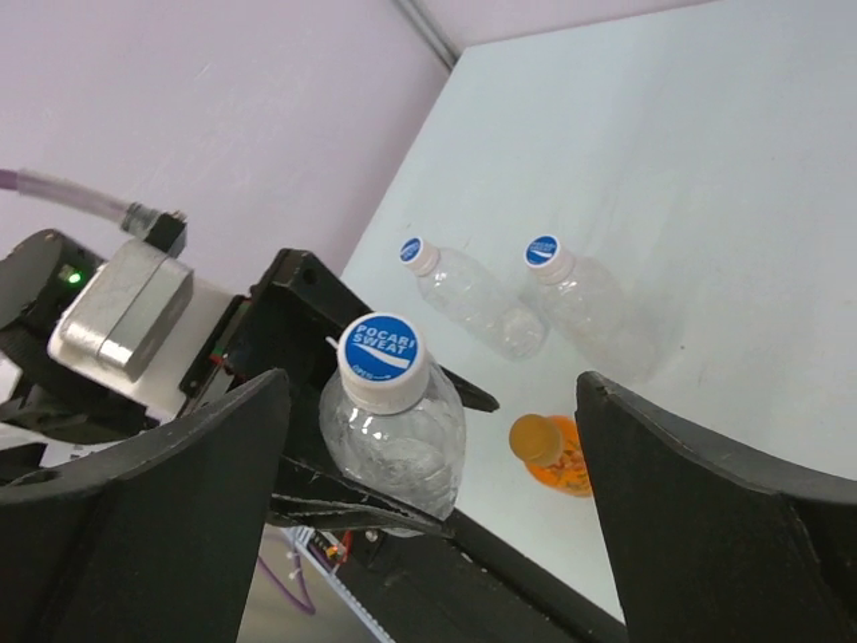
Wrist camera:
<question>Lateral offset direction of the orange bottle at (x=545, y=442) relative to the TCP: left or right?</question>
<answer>right</answer>
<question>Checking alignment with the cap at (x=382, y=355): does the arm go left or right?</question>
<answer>left</answer>
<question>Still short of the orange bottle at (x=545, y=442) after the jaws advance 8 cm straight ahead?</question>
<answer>Yes.</answer>
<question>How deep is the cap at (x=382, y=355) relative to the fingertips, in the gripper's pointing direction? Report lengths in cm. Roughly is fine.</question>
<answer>2</answer>
